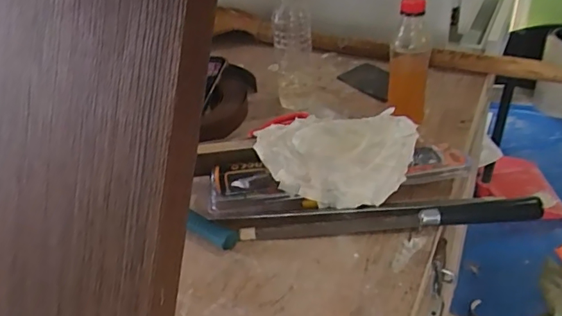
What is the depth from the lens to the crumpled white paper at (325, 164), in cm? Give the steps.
Edge pixels: (253, 148), (418, 133)
Real span parallel to the image plane ≈ 20.5 cm
Apparent span = sqrt((418 - 253)^2 + (148 - 133)^2) = 166 px
Focal length ≈ 500 px
Depth = focal length * real span / apparent span = 500 * 20.5 / 166 = 61.7 cm
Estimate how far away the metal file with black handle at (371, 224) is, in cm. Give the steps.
Edge pixels: (238, 232), (543, 207)
Real span parallel to the image plane ≈ 33.7 cm
Apparent span = sqrt((543 - 238)^2 + (232 - 207)^2) = 306 px
Depth = focal length * real span / apparent span = 500 * 33.7 / 306 = 55.1 cm
